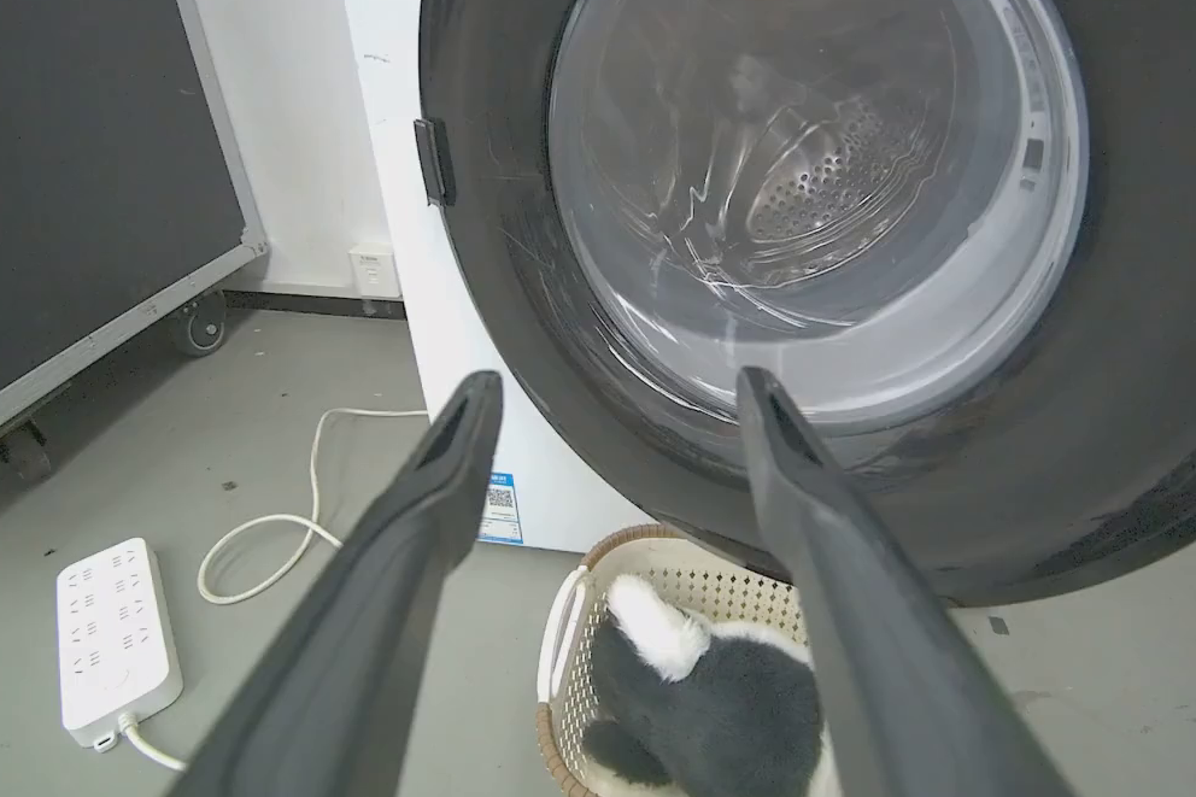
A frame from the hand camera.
- object width the power strip: 113 mm
- the power strip z distance from camera: 548 mm
